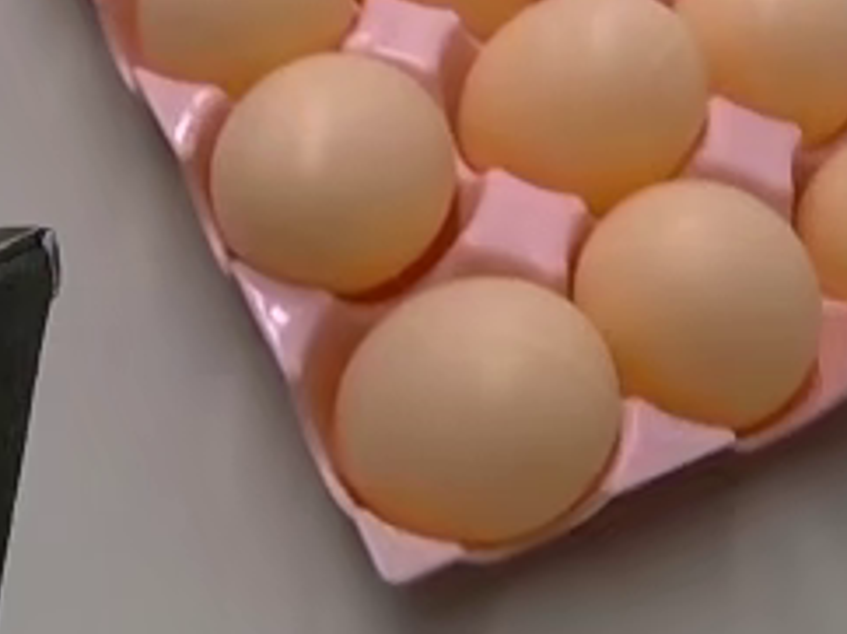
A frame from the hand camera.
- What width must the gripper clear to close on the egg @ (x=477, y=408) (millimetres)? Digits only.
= 40
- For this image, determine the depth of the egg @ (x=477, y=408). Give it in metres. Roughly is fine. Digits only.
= 0.20
